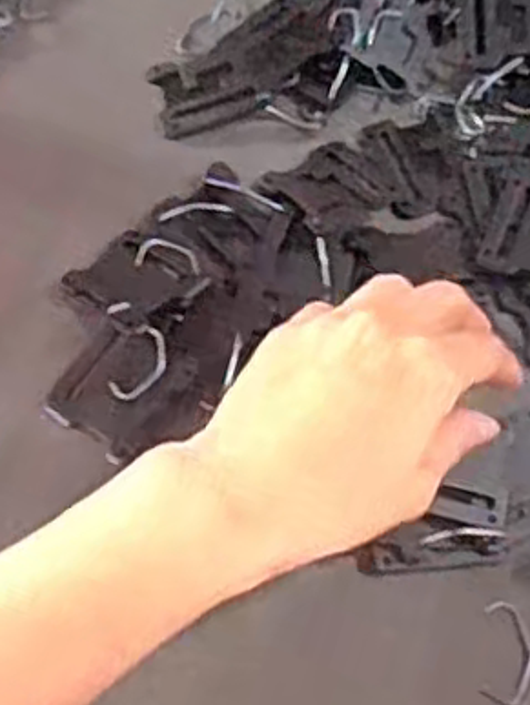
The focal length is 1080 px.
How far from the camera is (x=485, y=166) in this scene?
18.82 inches

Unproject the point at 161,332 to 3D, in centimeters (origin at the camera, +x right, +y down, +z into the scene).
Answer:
(-4.1, -0.8, 42.6)

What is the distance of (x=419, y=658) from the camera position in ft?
1.260

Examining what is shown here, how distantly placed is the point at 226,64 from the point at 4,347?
0.562 feet

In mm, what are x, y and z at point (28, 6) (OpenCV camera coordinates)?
(-116, -170, 527)

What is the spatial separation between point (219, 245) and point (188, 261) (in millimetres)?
22

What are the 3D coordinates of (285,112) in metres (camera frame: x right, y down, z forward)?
(0.009, -0.109, 0.492)

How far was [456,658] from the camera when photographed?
0.383 meters

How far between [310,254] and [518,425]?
4.28 inches

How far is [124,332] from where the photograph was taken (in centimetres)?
42.5

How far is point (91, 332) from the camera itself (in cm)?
43.4

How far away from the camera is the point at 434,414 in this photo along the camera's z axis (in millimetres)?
339

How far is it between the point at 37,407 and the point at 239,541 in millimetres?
150

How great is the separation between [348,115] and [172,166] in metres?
0.084

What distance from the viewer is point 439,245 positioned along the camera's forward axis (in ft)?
1.505

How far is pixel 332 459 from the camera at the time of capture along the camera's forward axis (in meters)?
0.319

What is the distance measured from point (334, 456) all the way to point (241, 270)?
147 millimetres

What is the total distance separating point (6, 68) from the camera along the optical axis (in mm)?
513
